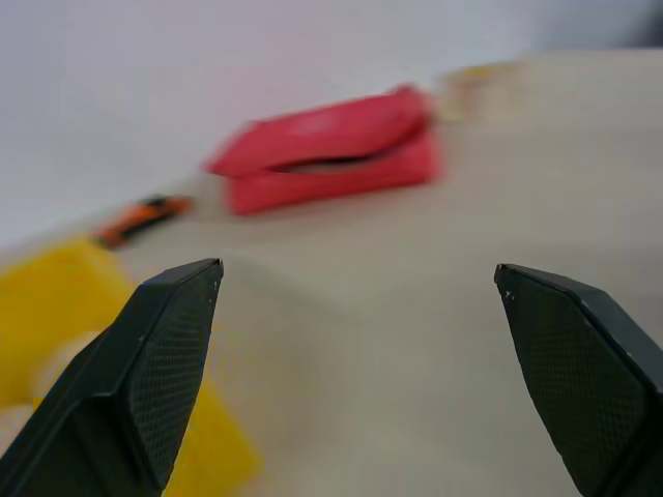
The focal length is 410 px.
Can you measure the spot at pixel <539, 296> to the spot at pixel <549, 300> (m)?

It's about 0.004 metres.

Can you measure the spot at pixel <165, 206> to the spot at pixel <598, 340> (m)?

It's about 0.466 metres.

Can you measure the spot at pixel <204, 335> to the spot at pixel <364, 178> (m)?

It's about 0.300 metres.

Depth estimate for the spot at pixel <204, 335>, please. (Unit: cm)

The depth is 8.9 centimetres.

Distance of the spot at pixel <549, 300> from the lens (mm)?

It's about 78 millimetres away.

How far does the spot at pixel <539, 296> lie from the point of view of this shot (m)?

Approximately 0.083 metres.

